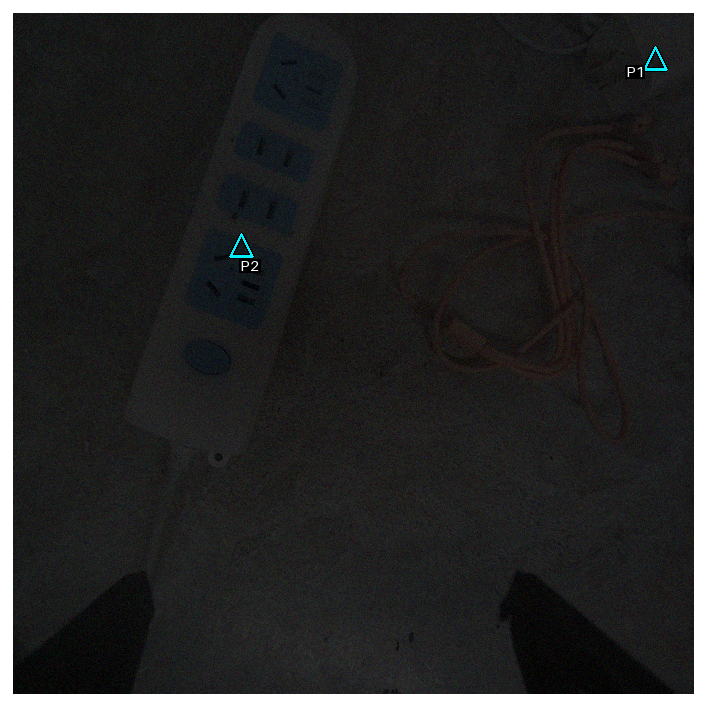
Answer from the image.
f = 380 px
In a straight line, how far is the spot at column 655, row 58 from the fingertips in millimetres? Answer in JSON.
{"estimate_mm": 302}
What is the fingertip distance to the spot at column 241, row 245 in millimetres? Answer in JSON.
{"estimate_mm": 132}
